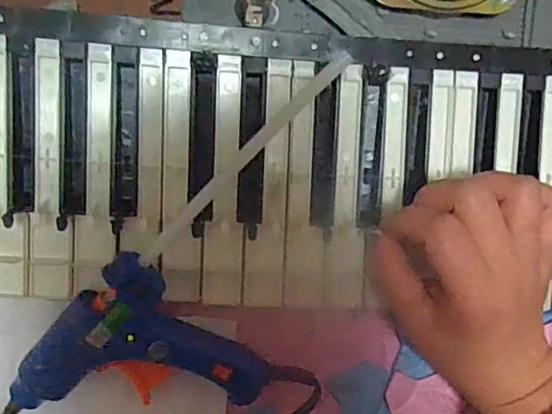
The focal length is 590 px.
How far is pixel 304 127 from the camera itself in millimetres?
335

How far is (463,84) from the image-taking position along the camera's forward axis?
34.0 cm

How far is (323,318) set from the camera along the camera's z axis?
1.191ft

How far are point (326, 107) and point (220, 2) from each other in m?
0.09

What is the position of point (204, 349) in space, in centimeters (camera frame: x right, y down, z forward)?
(-4.0, 8.0, 33.0)

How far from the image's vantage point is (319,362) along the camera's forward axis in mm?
361

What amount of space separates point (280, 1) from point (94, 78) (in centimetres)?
12.0

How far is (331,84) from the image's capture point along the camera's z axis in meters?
0.33

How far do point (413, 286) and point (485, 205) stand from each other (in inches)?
2.26

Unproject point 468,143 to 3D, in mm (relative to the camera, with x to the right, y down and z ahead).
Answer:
(113, -37, 345)

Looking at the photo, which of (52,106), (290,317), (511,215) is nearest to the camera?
(511,215)

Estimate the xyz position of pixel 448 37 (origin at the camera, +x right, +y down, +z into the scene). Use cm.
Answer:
(10.9, -10.7, 37.0)

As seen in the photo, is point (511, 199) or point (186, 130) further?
point (186, 130)

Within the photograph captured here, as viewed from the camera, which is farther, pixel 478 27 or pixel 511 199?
pixel 478 27

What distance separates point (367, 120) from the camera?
0.34 meters

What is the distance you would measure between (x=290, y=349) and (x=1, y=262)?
0.17 meters

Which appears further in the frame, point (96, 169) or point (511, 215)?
point (96, 169)

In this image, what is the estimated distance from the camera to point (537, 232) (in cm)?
29.9

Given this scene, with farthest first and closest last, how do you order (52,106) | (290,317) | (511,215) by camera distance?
(290,317), (52,106), (511,215)

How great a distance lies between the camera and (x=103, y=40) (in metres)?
0.32

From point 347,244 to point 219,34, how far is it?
14.0cm

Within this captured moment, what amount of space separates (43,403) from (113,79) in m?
0.19

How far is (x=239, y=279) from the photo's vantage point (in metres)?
0.34
